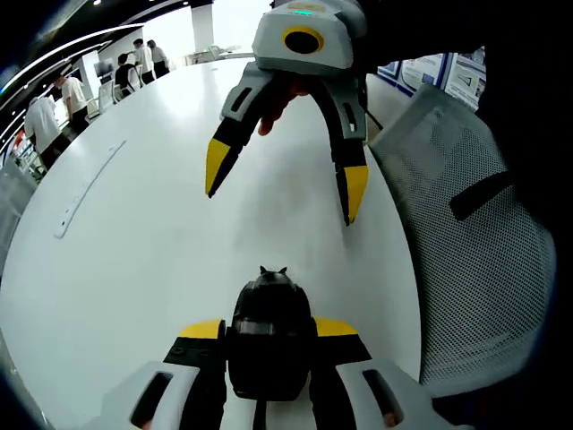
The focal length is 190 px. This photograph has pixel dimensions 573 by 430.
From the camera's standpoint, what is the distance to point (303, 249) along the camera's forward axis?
7.80 inches

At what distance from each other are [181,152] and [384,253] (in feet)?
1.179

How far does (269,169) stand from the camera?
265mm

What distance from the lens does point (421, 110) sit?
0.696 ft

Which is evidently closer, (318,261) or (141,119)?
(318,261)

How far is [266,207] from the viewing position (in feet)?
0.747

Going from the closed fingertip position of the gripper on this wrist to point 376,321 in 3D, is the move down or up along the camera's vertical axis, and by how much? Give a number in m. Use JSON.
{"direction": "down", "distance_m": 0.037}

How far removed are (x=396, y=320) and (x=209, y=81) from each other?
984mm

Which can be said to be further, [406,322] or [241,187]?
[241,187]

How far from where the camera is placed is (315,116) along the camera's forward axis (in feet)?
1.217

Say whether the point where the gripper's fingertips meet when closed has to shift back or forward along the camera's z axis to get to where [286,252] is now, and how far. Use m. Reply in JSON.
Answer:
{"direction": "forward", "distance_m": 0.081}

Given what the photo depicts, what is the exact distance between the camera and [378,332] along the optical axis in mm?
148

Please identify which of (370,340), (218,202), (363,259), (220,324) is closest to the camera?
(220,324)

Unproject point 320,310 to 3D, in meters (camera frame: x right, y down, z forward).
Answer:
(0.040, 0.080, 0.164)

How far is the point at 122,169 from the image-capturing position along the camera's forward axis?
0.937ft

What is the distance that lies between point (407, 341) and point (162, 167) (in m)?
0.433

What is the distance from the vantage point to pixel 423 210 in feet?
0.747

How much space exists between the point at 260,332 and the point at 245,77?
0.624 ft

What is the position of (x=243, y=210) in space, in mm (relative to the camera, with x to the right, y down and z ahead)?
(-42, -19, 225)

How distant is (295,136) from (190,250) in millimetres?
260

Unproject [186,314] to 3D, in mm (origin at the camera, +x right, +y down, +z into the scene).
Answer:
(-90, 88, 157)

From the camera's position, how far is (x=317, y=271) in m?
0.185

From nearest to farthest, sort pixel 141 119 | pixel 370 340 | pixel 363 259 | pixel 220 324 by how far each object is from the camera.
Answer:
pixel 220 324, pixel 370 340, pixel 363 259, pixel 141 119

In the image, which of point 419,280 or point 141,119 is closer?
point 419,280

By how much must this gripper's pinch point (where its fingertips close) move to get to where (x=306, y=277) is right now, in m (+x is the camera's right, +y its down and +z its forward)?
(0.025, -0.008, 0.066)

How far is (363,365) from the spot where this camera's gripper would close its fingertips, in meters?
0.072

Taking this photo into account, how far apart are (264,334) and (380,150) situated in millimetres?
371
